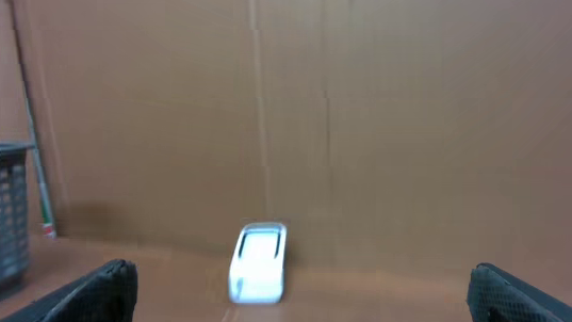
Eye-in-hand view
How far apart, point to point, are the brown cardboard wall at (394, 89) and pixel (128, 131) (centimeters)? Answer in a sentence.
Pixel (128, 131) lies at a distance from the brown cardboard wall at (394, 89) of about 62.9 centimeters.
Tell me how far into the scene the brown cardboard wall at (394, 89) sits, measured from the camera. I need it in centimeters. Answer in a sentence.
From where the picture was taken, the brown cardboard wall at (394, 89) is about 59.0 centimeters away.
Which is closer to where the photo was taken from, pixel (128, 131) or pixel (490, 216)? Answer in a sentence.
Between pixel (490, 216) and pixel (128, 131), the nearer to the camera turns out to be pixel (490, 216).
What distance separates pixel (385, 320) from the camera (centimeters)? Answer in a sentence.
Pixel (385, 320) has a depth from the camera of 51.9 centimeters.
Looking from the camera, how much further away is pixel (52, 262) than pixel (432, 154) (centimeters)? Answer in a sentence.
Pixel (52, 262) sits deeper in the scene than pixel (432, 154), by 23.5 centimeters.
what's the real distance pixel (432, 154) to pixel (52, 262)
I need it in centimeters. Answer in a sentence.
The distance of pixel (432, 154) from pixel (52, 262) is about 85.8 centimeters.
